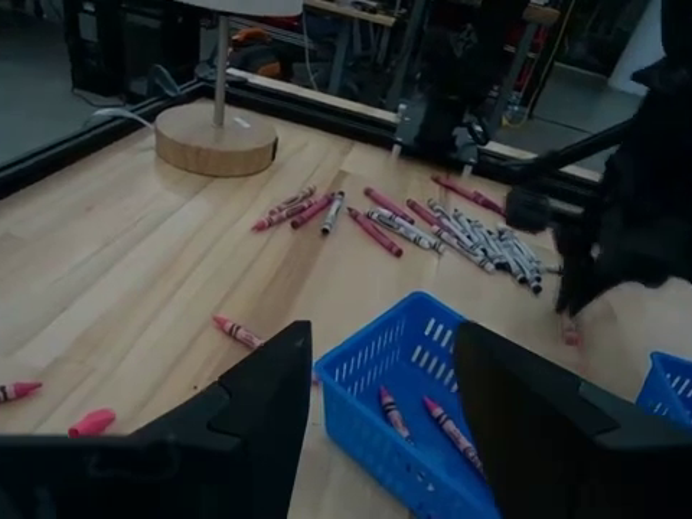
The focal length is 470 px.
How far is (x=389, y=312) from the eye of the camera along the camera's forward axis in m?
0.30

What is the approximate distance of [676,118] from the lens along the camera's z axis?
307 millimetres

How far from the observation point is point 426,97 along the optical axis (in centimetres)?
65.4

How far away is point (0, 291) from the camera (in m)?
0.32

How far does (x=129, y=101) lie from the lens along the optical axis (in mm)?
2772

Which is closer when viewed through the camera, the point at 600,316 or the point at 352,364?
the point at 352,364

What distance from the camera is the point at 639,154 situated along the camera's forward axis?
0.34 metres

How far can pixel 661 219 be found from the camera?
0.33 meters

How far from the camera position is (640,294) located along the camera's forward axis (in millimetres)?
507

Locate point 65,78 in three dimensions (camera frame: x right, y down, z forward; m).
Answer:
(-1.763, -1.137, 2.924)

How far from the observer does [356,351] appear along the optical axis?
0.28 metres

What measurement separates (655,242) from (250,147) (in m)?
0.40

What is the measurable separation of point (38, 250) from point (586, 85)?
19.293 feet

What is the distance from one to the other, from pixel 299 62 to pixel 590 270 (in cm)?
295.1

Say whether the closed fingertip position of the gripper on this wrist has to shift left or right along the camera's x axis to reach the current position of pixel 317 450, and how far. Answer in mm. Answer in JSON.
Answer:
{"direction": "left", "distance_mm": 27}

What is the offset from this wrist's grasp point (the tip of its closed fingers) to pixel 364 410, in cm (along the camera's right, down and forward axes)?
(-0.1, 5.7, 13.0)

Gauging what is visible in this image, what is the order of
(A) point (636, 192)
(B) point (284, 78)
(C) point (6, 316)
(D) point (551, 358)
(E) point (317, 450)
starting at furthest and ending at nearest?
(B) point (284, 78), (D) point (551, 358), (A) point (636, 192), (C) point (6, 316), (E) point (317, 450)

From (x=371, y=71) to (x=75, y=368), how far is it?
3.34 m

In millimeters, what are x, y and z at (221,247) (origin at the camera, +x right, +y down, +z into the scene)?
(-111, -11, 417)

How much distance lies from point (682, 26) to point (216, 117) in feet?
1.45

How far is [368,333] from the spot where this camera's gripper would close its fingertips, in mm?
178

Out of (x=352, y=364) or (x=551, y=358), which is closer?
(x=352, y=364)

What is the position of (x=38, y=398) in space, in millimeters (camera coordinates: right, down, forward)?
(-176, 79, 264)

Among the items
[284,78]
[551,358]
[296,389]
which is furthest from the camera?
[284,78]

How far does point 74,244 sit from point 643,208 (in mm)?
439

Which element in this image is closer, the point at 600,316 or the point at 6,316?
the point at 6,316

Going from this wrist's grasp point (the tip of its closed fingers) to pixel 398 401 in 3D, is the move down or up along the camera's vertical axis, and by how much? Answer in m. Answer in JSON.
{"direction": "down", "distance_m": 0.075}
